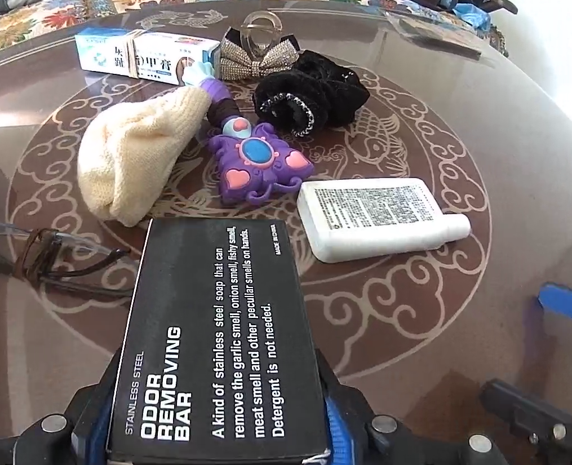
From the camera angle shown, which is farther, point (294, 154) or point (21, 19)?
point (21, 19)

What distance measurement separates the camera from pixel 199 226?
0.445ft

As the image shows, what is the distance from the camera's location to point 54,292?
5.70 inches

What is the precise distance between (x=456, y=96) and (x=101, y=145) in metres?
0.378

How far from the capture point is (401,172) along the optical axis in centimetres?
24.1

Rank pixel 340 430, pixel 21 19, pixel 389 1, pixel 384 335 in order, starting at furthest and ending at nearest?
1. pixel 389 1
2. pixel 21 19
3. pixel 384 335
4. pixel 340 430

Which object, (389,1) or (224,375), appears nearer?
(224,375)

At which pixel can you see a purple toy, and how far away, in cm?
(258, 162), 19.2 cm

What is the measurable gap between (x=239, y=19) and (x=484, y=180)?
1.125 feet

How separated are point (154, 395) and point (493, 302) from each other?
0.201 meters

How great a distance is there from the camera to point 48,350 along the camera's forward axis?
0.417ft

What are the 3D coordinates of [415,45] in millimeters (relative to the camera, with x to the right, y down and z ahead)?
(203, -276, 437)

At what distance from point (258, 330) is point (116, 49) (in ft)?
0.900

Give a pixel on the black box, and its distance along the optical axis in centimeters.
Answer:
(219,345), 9.6 centimeters

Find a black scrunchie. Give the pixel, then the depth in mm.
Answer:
[309,100], 202 mm

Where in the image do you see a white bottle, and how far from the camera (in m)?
[377, 218], 0.186 m

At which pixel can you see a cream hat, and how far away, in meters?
(134, 159), 0.141 meters

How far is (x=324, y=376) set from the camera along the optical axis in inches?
3.81

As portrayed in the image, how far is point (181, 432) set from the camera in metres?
0.073

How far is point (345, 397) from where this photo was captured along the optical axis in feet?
0.287

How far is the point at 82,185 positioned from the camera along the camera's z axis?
0.146 metres

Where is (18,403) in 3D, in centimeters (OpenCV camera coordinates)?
(-11.9, 7.7, 10.8)
